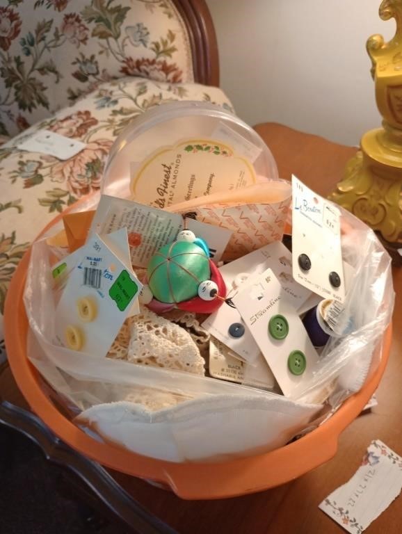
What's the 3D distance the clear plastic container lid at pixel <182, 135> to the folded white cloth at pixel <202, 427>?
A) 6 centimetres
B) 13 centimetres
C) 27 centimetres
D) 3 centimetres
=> C
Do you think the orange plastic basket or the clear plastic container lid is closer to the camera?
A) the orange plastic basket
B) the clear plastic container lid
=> A
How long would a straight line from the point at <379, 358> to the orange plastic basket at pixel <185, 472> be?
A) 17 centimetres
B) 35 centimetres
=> A
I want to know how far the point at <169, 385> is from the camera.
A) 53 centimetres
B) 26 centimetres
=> A
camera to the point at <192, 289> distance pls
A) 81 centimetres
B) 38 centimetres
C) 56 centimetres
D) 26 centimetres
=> C
